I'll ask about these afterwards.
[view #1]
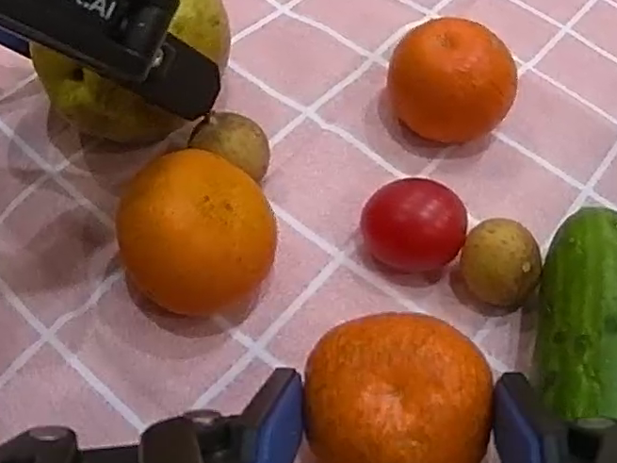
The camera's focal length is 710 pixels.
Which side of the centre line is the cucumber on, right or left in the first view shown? right
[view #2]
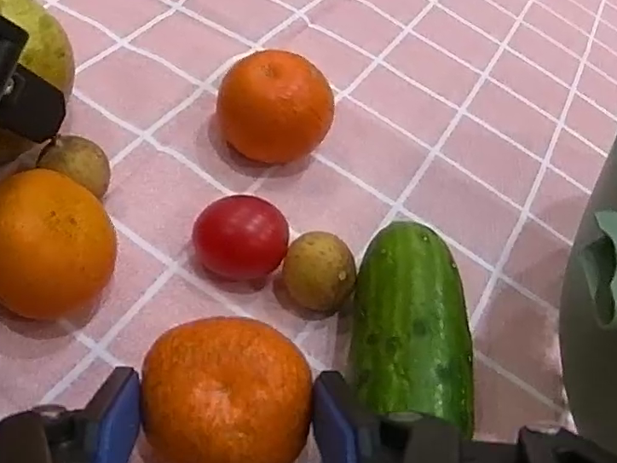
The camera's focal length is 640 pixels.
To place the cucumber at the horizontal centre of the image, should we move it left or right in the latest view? left
